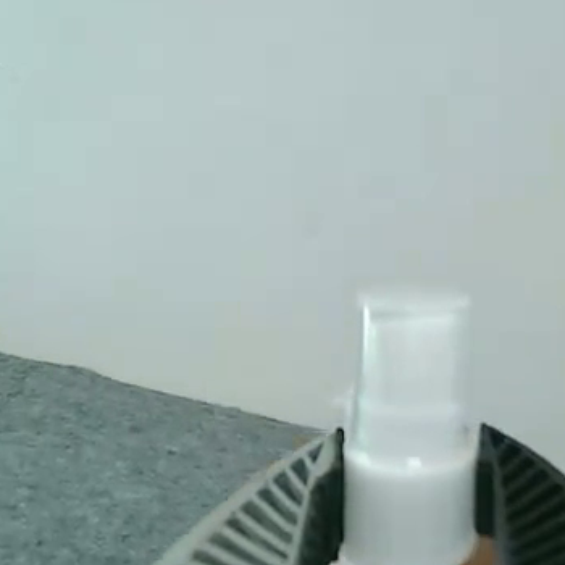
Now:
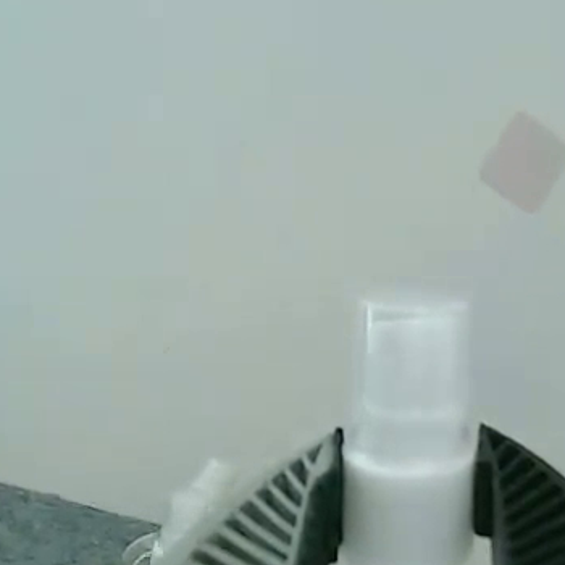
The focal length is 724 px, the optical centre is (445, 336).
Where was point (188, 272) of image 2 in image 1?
[332, 182]
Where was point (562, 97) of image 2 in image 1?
out of view
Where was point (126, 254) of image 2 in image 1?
[272, 169]
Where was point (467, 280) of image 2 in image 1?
out of view
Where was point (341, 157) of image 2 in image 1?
[475, 38]
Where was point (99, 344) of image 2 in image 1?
[258, 262]
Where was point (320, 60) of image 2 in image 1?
out of view
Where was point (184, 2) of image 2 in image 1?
out of view
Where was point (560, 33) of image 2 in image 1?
out of view
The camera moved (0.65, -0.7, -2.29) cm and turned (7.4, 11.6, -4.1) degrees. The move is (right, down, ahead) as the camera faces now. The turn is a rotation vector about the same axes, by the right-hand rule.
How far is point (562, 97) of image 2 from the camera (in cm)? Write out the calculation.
In image 1: out of view, so can't triangulate
Estimated depth ~ 56.2 cm
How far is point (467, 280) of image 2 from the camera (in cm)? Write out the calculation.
In image 1: out of view, so can't triangulate
Estimated depth ~ 60.3 cm
